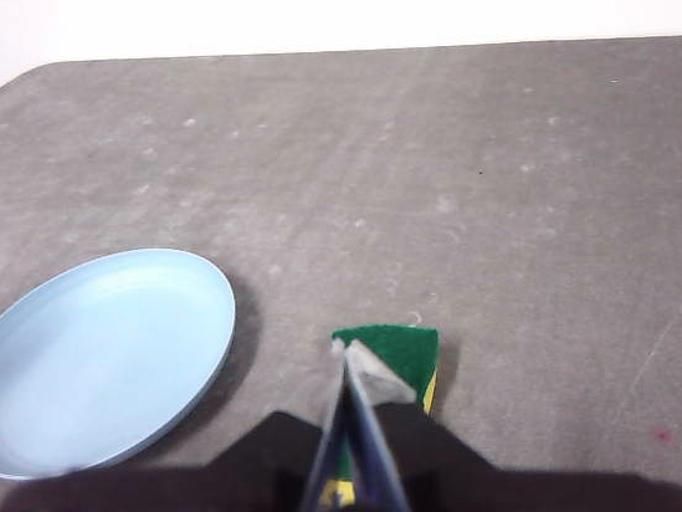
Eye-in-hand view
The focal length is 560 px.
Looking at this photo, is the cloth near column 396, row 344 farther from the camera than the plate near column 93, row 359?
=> no
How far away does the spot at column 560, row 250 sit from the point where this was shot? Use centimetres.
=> Relative to the camera, the spot at column 560, row 250 sits at a depth of 41.3 centimeters.
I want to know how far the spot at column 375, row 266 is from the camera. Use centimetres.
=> The distance from the camera to the spot at column 375, row 266 is 43.7 centimeters.
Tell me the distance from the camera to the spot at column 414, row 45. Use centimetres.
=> The picture puts the spot at column 414, row 45 at a depth of 74.2 centimeters.
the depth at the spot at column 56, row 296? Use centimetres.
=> The spot at column 56, row 296 is at a depth of 45.6 centimeters.
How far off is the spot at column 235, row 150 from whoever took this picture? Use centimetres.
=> Relative to the camera, the spot at column 235, row 150 sits at a depth of 61.5 centimeters.
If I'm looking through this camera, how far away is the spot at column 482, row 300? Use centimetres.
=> Looking through the camera, the spot at column 482, row 300 is about 39.2 centimeters away.
